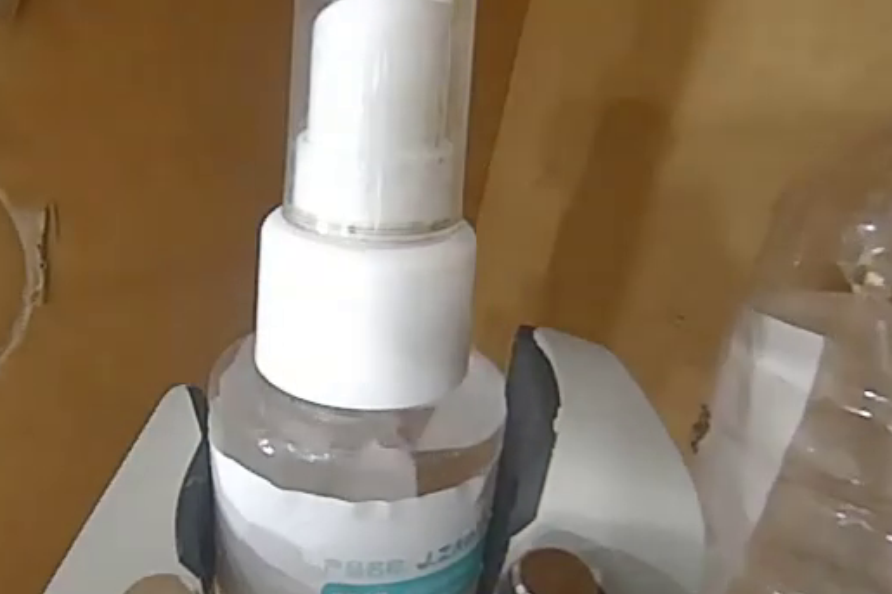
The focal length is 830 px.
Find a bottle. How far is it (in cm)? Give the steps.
Location: (359, 416)
Endpoints: (208, 421), (499, 434)
Size in pixels = sqrt((499 - 208)^2 + (434 - 421)^2) = 291 px
True size: about 3.4 cm
Depth = focal length * true size / size in pixels = 830 * 3.4 / 291 = 9.7 cm
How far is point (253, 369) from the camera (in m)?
0.10
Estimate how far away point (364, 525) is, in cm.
9.2
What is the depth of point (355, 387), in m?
0.09
